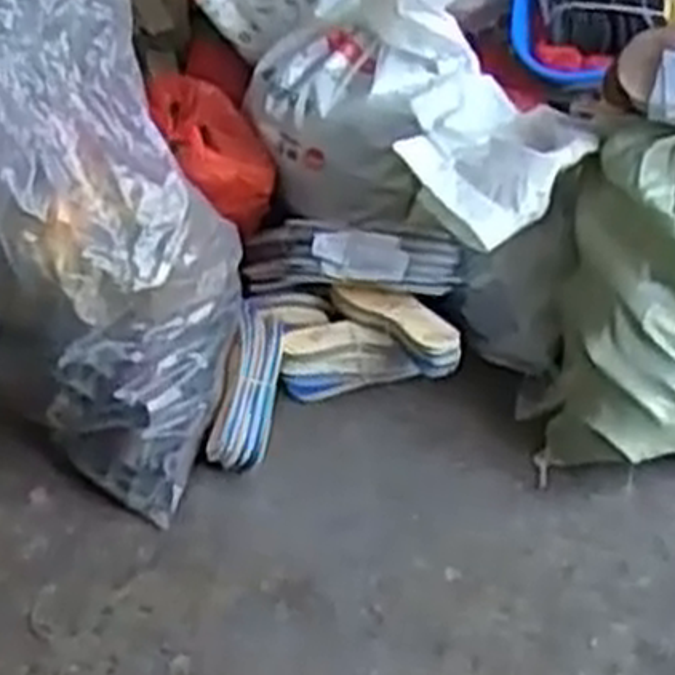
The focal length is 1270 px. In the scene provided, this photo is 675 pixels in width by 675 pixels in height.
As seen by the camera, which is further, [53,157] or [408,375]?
[408,375]

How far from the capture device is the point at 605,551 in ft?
5.453

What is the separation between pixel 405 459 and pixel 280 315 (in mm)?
286

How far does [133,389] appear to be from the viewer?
166.0 cm

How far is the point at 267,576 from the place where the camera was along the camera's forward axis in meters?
1.630

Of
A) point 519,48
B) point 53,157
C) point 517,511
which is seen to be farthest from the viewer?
point 519,48

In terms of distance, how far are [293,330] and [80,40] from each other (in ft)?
1.764

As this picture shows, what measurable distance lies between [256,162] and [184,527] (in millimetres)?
625

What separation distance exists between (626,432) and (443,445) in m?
0.275

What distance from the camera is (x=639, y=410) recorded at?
1.671 metres

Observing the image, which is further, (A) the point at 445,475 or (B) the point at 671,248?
(A) the point at 445,475

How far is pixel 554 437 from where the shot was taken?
177.7 cm

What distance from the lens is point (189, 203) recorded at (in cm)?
165.6

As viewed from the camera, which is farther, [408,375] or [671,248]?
[408,375]

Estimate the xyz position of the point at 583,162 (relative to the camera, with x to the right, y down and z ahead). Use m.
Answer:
(0.347, -0.247, 1.770)

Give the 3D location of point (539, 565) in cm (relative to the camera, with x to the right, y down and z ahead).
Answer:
(26.0, 29.1, 164.9)

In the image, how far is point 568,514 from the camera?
5.684 ft

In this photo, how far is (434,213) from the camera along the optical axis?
6.090 ft

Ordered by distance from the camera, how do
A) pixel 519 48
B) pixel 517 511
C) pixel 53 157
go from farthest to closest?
1. pixel 519 48
2. pixel 517 511
3. pixel 53 157

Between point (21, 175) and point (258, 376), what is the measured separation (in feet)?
1.468

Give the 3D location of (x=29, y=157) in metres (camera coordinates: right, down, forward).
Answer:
(-0.372, -0.218, 1.536)

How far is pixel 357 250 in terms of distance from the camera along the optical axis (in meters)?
1.861

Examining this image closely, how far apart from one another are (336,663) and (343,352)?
0.493 meters
